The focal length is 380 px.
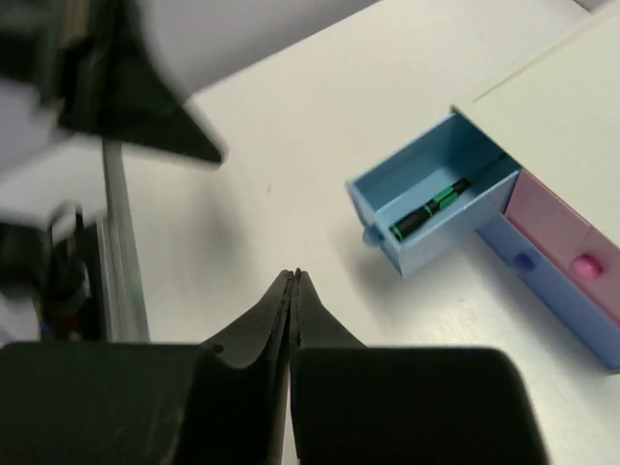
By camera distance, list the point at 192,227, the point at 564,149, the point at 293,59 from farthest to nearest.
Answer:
the point at 293,59, the point at 192,227, the point at 564,149

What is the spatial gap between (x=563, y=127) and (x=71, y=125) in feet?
1.067

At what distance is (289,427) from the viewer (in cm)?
6.3

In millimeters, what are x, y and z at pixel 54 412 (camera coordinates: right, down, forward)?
(-21, 14, 31)

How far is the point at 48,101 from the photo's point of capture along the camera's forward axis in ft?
0.658

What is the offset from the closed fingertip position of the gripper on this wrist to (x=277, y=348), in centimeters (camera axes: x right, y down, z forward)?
(-0.1, 0.7, -6.9)

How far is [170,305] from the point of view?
18.61 inches

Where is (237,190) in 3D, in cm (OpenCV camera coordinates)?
(-10.0, -6.6, 52.4)

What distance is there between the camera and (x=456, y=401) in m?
0.032

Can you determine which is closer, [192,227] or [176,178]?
[192,227]

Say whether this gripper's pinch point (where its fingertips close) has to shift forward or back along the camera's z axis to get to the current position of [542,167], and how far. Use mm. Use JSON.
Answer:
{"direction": "forward", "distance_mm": 112}

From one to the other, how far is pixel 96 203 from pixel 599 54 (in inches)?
24.60

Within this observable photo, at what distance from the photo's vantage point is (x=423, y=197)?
1.133 feet

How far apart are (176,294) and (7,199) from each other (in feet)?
1.316

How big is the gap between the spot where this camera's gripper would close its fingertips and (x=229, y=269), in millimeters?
339

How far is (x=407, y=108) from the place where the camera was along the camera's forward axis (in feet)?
1.681

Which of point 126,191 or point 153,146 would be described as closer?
point 153,146

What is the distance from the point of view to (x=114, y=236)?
0.541m

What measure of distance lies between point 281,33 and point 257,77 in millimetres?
103

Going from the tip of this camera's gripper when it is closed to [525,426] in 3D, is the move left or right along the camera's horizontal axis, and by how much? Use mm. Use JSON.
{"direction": "right", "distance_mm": 24}

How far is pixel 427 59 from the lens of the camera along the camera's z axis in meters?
0.540

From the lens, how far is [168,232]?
20.59 inches

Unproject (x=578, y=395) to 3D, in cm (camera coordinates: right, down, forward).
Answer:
(23.8, 14.0, 33.3)

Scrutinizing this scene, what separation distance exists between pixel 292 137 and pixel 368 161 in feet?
0.399

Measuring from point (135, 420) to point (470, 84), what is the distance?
569mm

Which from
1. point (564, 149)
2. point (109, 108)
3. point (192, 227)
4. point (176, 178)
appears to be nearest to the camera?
point (109, 108)

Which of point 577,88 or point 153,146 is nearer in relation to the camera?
point 153,146
